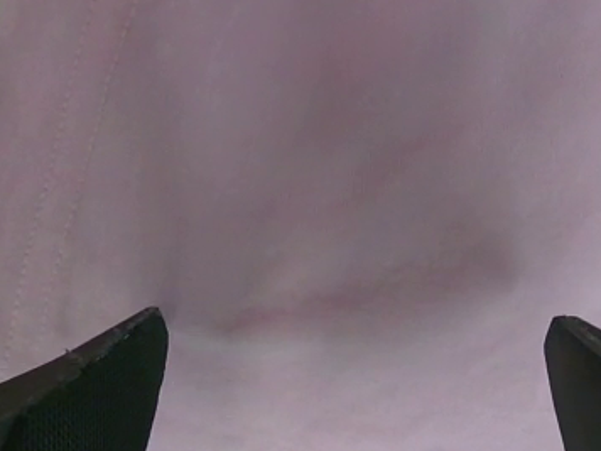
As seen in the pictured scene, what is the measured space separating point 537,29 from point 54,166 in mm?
108

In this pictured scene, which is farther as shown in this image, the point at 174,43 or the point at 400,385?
the point at 400,385

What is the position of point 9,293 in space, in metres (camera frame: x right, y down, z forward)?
(-0.065, 0.015, 0.155)

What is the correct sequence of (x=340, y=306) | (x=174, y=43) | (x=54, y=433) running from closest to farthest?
(x=54, y=433)
(x=174, y=43)
(x=340, y=306)

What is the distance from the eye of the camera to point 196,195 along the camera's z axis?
0.494ft

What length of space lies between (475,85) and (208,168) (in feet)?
0.203

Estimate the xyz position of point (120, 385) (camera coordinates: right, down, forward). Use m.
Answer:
(-0.033, 0.030, 0.125)

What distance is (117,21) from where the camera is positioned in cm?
13.7

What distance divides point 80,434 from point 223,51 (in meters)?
0.079

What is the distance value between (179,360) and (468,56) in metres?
0.099

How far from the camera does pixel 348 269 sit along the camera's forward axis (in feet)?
0.523

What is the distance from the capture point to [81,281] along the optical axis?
0.511 ft

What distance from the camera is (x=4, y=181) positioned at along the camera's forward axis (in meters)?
0.147

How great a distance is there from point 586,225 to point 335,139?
6.8 centimetres

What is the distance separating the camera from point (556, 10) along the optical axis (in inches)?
5.58

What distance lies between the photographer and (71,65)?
140mm

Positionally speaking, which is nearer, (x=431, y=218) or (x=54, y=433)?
(x=54, y=433)

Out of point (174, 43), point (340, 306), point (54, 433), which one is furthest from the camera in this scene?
point (340, 306)

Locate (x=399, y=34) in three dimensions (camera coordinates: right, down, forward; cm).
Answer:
(2.1, -4.1, 14.1)

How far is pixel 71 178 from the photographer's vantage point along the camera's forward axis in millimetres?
147

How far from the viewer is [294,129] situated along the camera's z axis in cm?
14.7

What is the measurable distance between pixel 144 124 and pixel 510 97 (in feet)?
0.265

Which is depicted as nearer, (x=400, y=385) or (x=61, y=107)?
(x=61, y=107)
